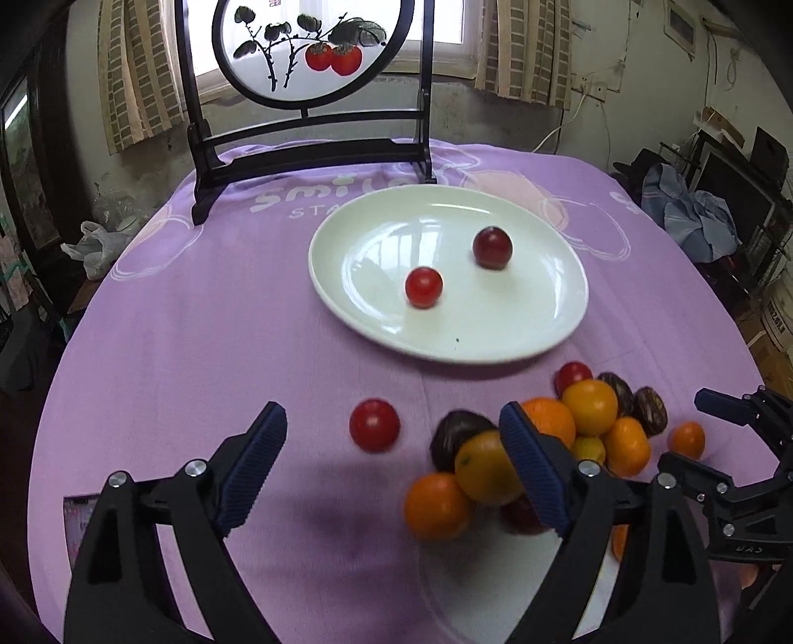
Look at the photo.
**Question:** If this photo were placed immediately to the left of another photo, would the matt purple cloth at pixel (207,323) be closer to the join than to this photo's outer edge?
**Answer:** no

**Question:** If a person has spotted the smooth orange at pixel (551,419), is looking rightward in the picture the right advice for finding the tomato at pixel (372,421)?
**Answer:** no

**Question:** If this photo were turned upside down, would the tomato at pixel (372,421) show up to the left or right of the smooth orange at pixel (551,419)?
**Answer:** right

**Question:** Does the left half of the photo contain more or less of the matt purple cloth at pixel (207,323) than the right half?
**Answer:** more

